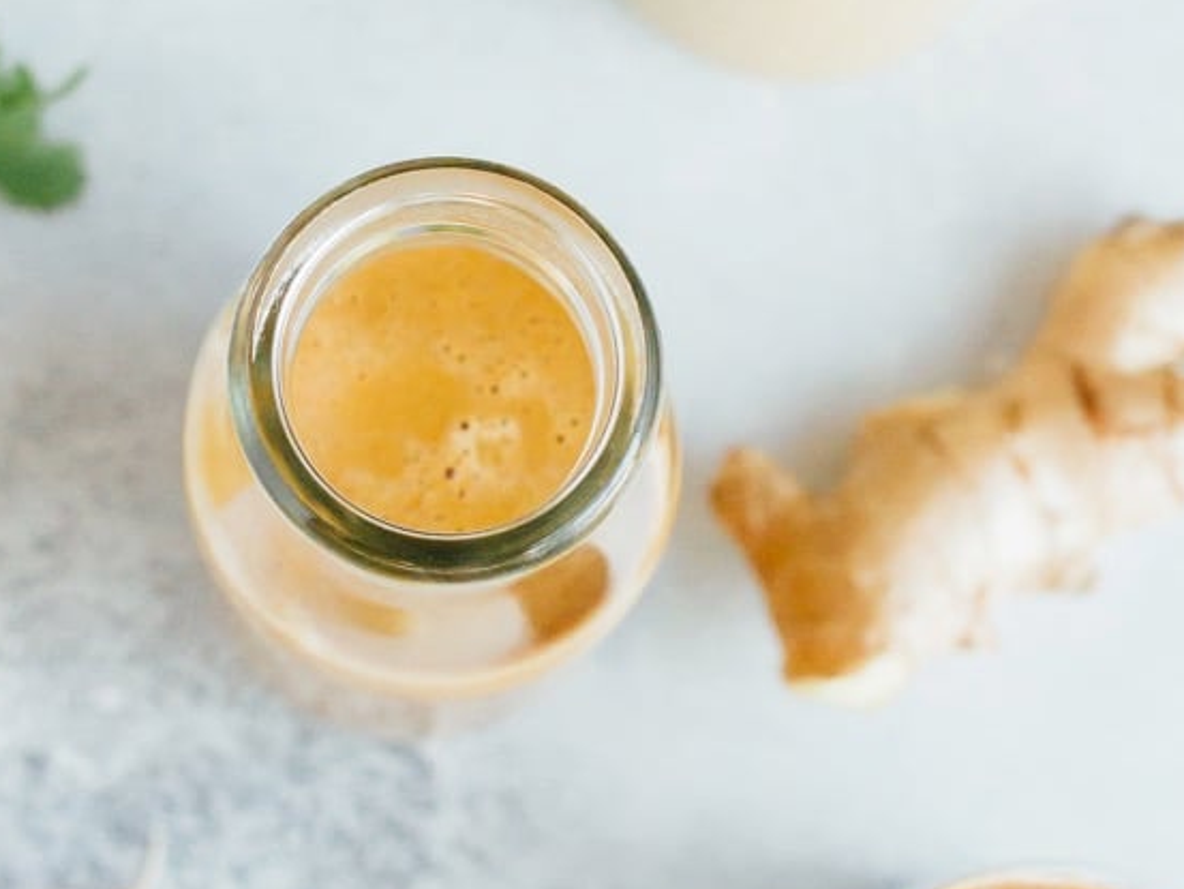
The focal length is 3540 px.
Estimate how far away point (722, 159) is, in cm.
46.8
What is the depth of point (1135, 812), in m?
0.463
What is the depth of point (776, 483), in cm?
45.3
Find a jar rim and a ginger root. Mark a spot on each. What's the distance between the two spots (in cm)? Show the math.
Jar rim: pixel (377, 230), depth ≈ 39.7 cm
Ginger root: pixel (1000, 465), depth ≈ 44.6 cm
Gap in the image plane ≈ 8.2 cm
Depth gap = 44.6 − 39.7 = 4.9 cm
Straight-line distance = √(gap in the image plane² + depth gap²) = √(8.2² + 4.9²) = 9.6 cm
